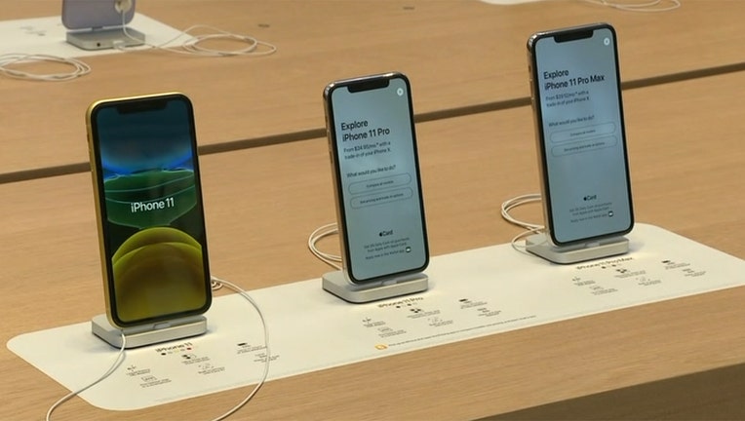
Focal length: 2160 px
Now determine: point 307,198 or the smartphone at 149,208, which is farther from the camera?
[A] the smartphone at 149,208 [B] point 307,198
[B]
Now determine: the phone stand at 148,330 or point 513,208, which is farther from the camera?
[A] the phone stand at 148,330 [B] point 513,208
[B]
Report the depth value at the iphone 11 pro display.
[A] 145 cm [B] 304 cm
[A]
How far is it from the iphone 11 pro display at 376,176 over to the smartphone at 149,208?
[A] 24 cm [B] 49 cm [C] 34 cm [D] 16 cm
[D]
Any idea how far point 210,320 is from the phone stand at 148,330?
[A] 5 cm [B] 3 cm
[A]
